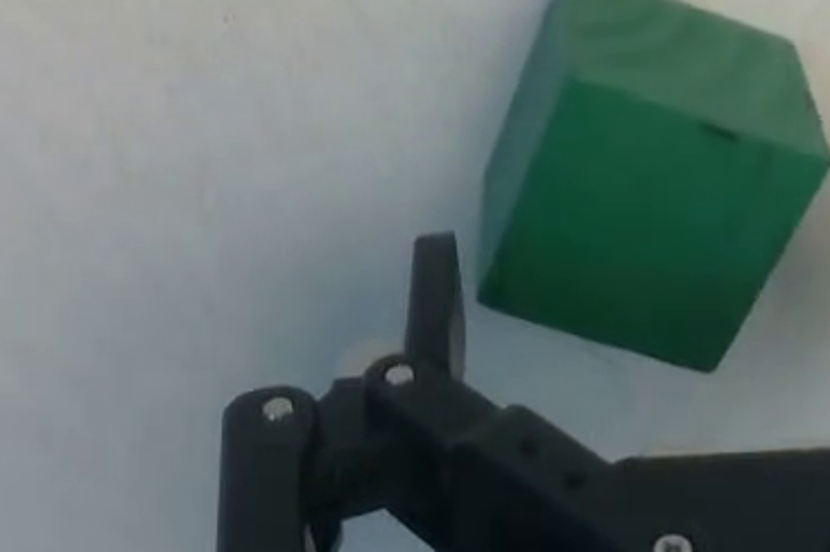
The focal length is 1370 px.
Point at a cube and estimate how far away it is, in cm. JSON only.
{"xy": [652, 168], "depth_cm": 23.1}
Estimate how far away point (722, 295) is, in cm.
24.7
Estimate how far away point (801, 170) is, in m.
0.23
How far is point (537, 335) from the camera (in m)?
0.32
